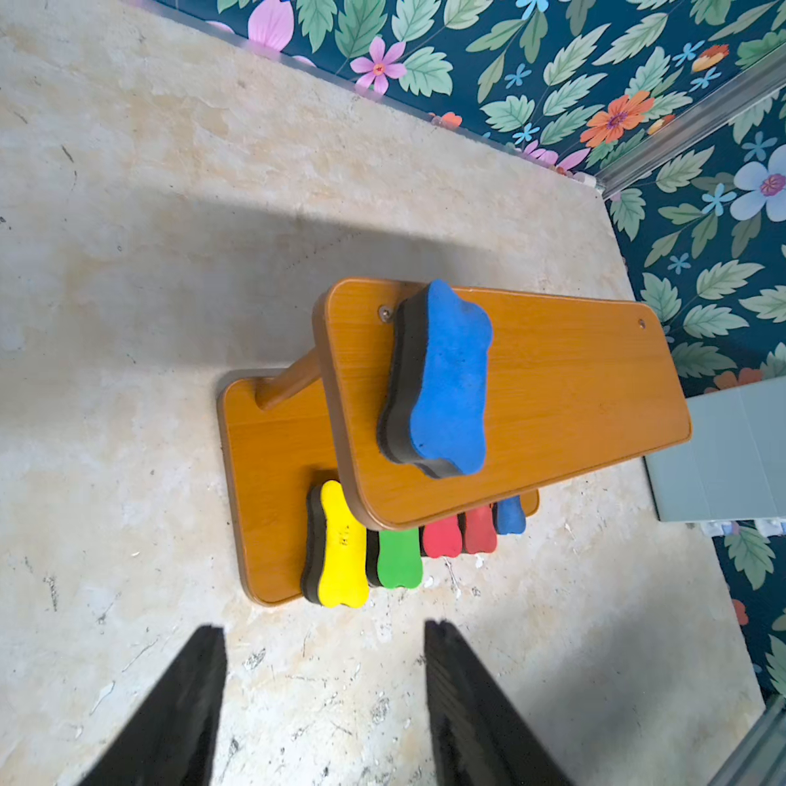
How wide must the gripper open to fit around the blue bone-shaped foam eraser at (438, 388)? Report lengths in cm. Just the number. 4
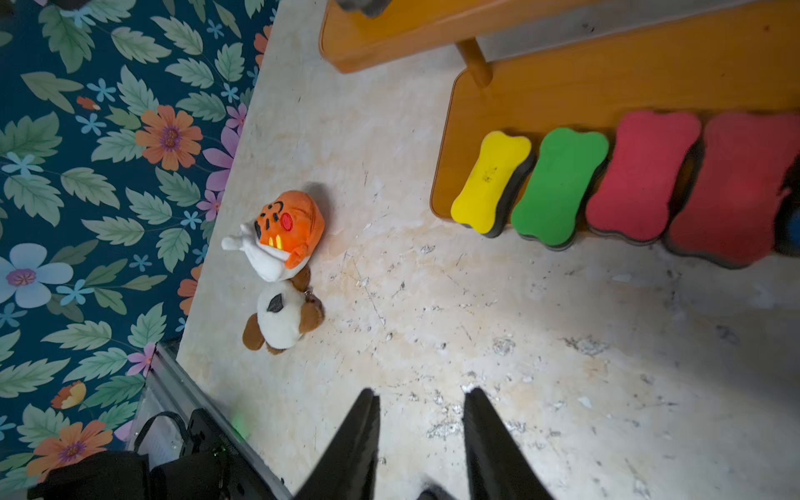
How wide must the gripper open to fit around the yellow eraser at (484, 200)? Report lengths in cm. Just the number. 4
